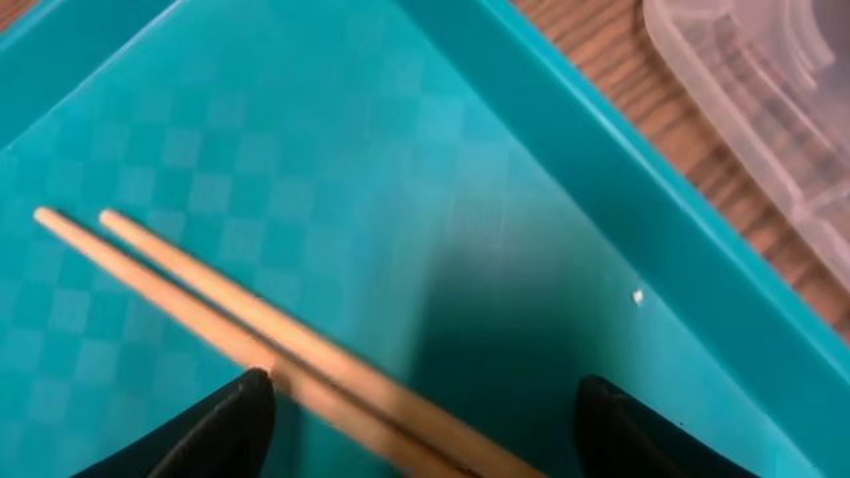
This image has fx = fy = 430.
gripper to the chopsticks @ column 253, row 325: go left or go right? left
How far forward, along the gripper's axis, is the chopsticks @ column 253, row 325 from the tips of the jaws? Use cm. A rough figure will do. Spell it out. two centimetres
